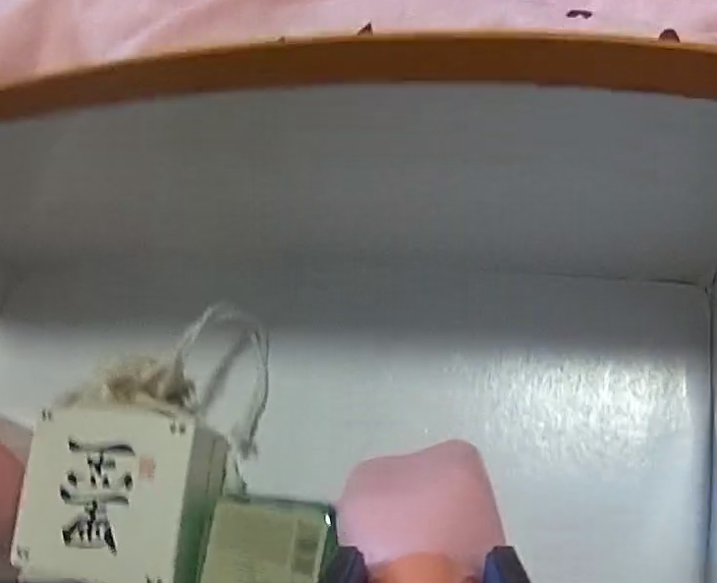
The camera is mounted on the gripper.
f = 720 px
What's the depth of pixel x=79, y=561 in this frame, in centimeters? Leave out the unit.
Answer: 21
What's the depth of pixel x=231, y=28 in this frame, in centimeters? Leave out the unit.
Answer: 33
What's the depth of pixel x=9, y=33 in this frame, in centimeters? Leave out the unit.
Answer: 35
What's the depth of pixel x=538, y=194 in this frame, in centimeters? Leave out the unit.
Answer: 20
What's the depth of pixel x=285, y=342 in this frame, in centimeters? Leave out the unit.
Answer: 26
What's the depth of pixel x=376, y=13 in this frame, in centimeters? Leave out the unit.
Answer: 33
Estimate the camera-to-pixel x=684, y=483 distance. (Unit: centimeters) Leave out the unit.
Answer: 21
